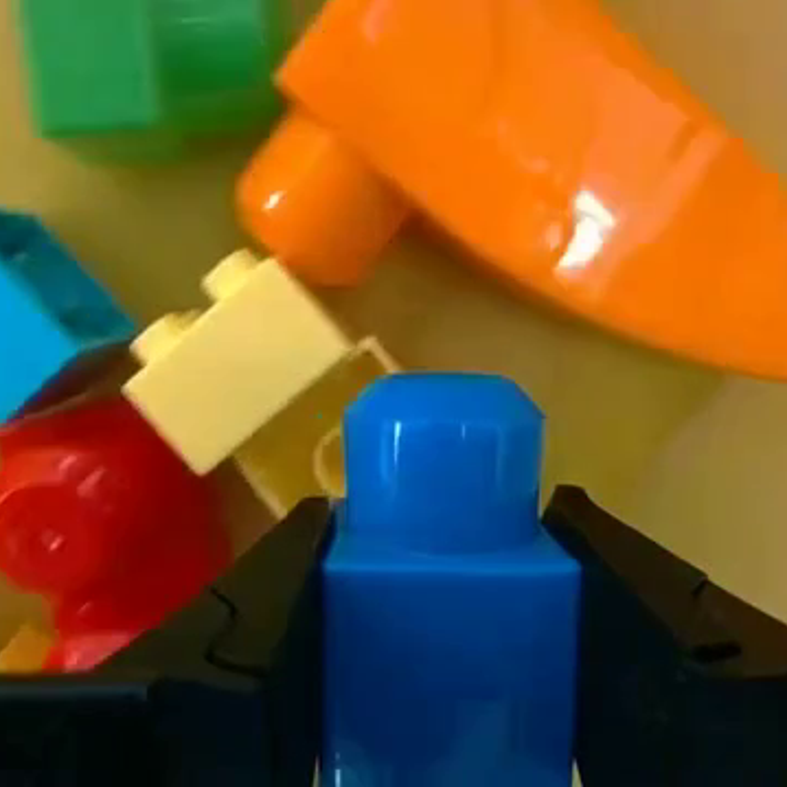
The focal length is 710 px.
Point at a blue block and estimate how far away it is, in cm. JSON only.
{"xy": [452, 582], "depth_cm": 8.0}
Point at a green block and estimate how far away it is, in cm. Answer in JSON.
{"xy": [150, 66], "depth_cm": 10.4}
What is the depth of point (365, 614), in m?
0.080
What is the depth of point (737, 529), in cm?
15.1
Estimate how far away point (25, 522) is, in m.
0.118
